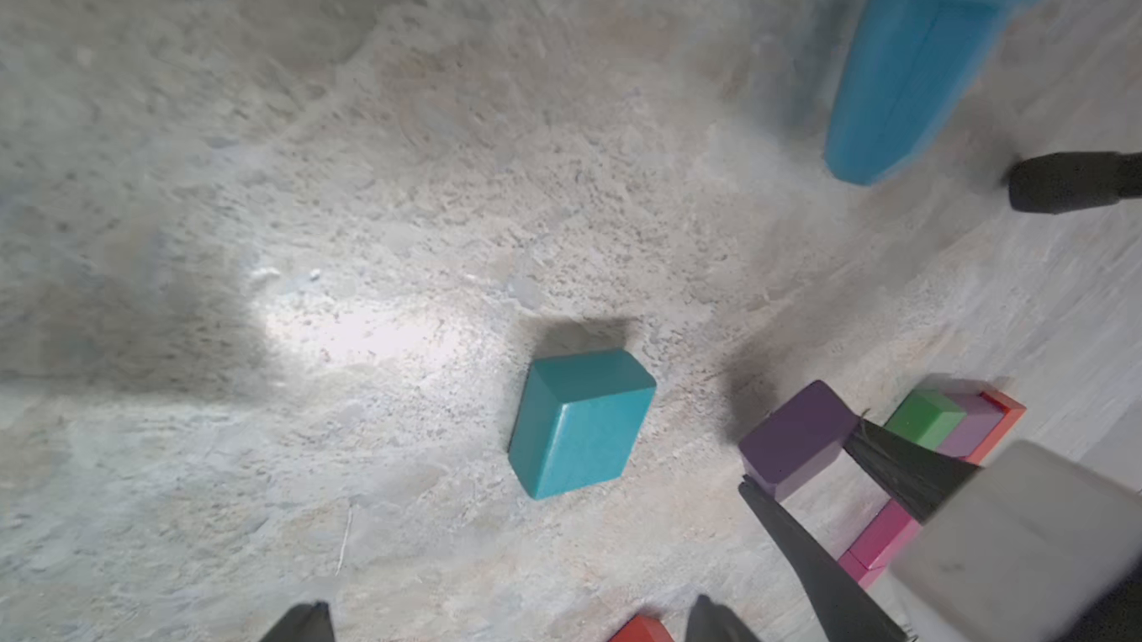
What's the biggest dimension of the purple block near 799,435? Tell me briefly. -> 38mm.
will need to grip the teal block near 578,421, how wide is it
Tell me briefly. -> Somewhere near 32mm.
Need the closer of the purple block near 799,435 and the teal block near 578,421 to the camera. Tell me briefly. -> The nearer one is the teal block.
